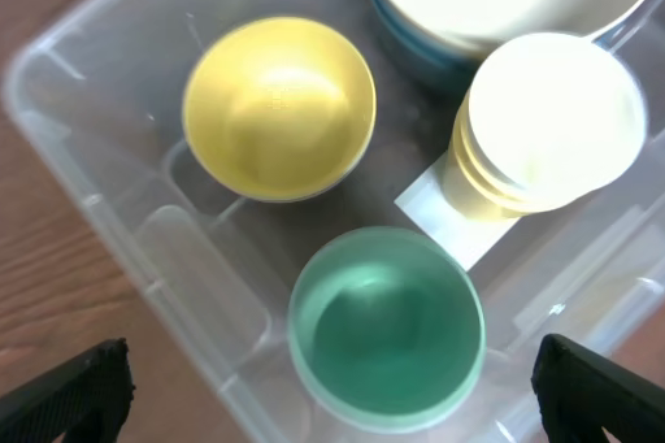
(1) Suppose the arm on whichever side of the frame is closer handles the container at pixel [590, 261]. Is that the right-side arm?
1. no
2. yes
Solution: 2
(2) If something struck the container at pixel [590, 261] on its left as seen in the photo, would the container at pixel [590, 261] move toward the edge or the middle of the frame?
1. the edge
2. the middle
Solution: 1
